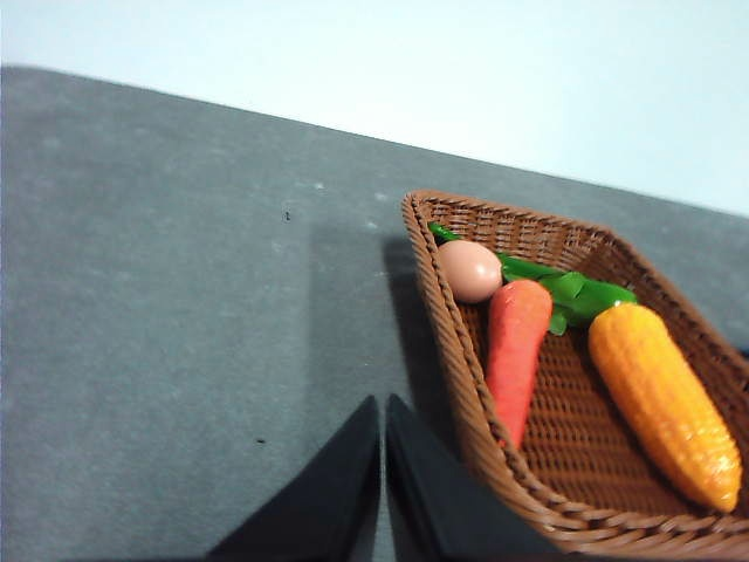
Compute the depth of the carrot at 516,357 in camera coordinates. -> ~305 mm
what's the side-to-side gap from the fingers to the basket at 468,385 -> Right: 37 mm
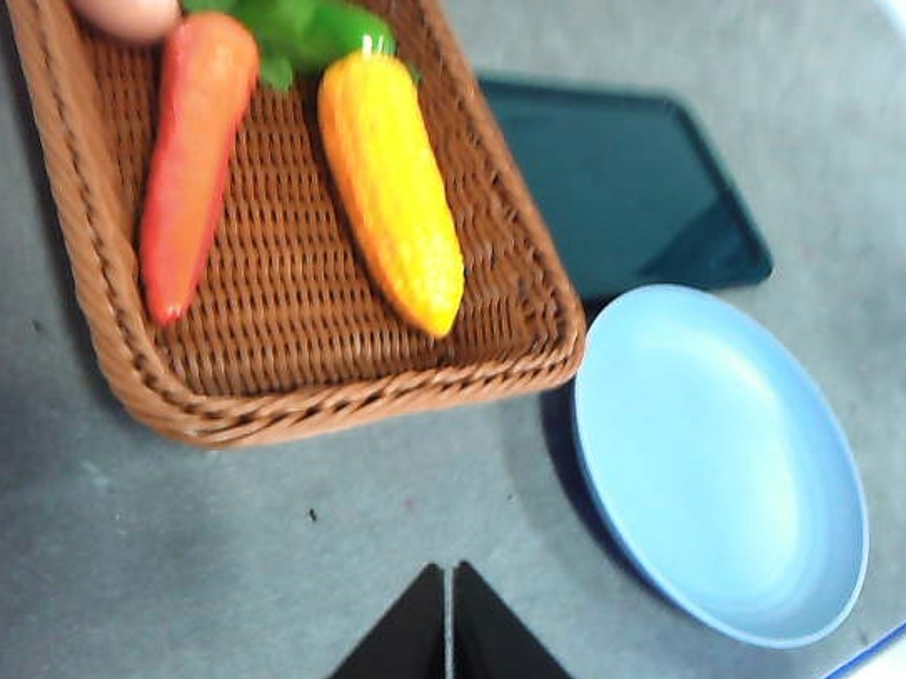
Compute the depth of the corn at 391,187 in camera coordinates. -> ~333 mm
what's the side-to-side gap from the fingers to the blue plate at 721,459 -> Right: 156 mm
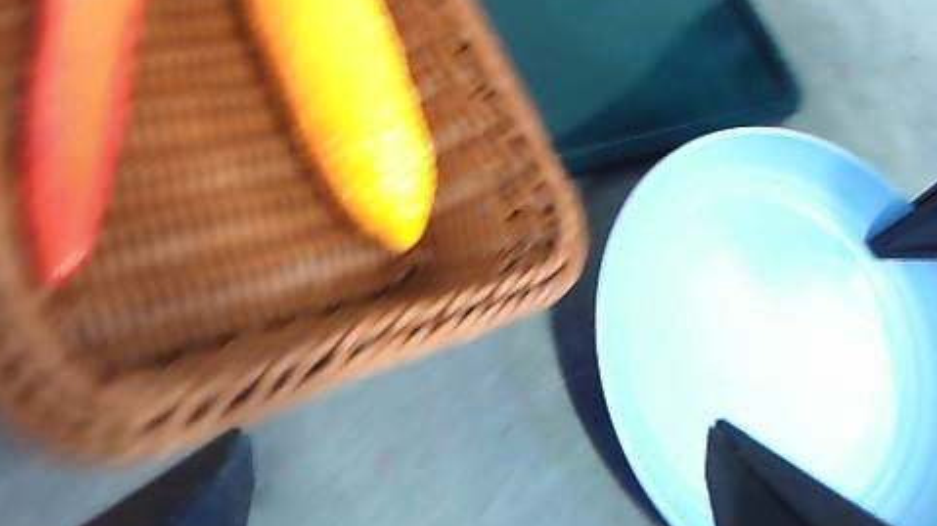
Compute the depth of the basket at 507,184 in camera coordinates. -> ~332 mm
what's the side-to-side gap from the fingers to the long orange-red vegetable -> Left: 129 mm
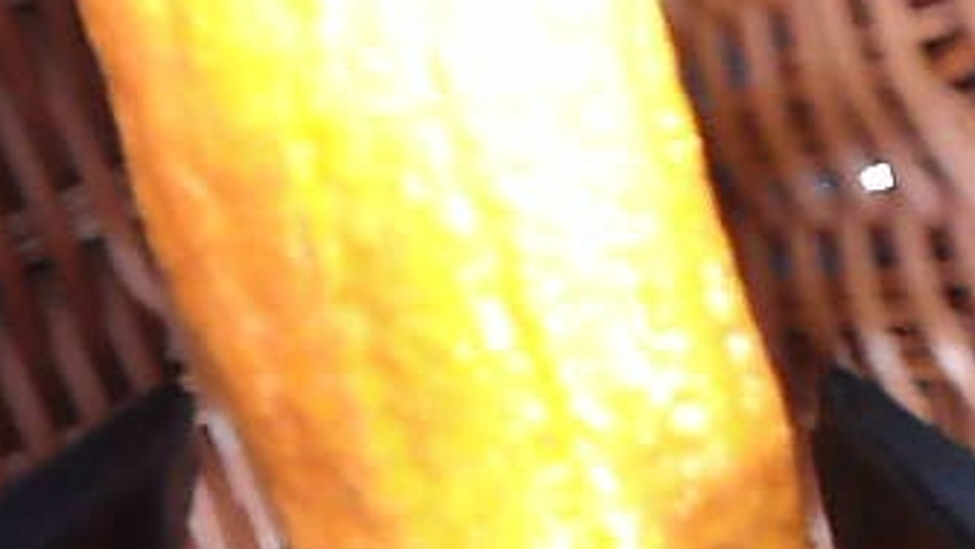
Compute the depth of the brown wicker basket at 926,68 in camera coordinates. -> ~118 mm
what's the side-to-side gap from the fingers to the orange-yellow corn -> Left: 7 mm
